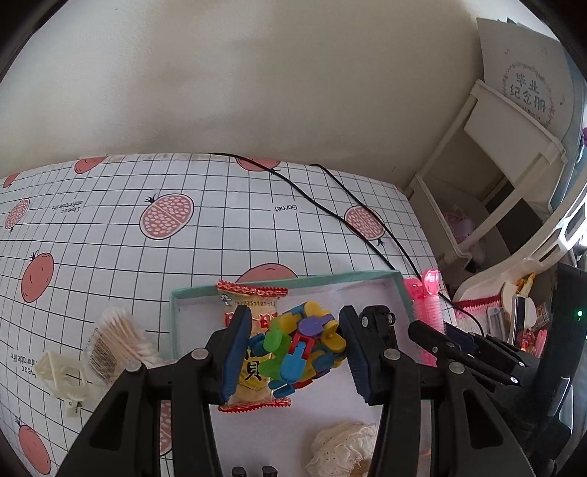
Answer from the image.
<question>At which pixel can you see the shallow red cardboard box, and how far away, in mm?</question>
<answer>not found</answer>
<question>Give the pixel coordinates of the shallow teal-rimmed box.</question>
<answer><176, 313></answer>
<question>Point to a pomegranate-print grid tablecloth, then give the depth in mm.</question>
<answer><109, 228>, 201 millimetres</answer>
